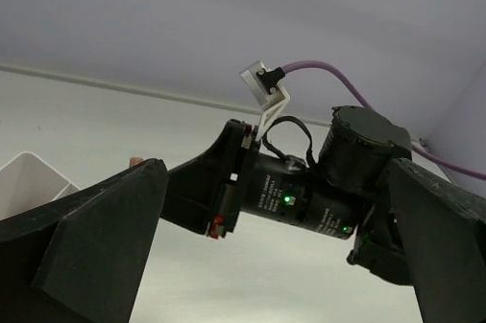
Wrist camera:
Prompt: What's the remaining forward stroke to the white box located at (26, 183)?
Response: 10.6 cm

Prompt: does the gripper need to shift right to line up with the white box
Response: No

